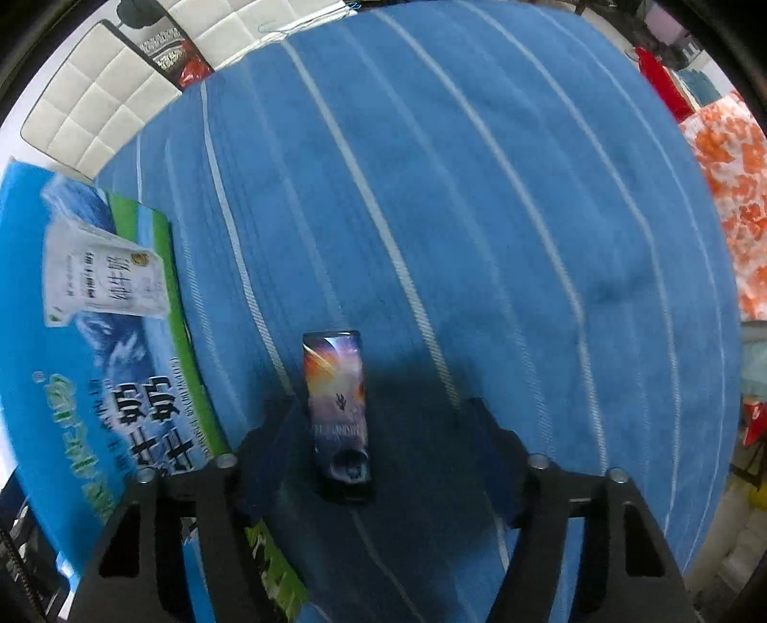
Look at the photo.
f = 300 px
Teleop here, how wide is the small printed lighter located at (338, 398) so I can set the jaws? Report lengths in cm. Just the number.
2.1

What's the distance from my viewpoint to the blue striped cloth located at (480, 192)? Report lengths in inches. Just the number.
4.4

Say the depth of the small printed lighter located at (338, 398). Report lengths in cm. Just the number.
10.3

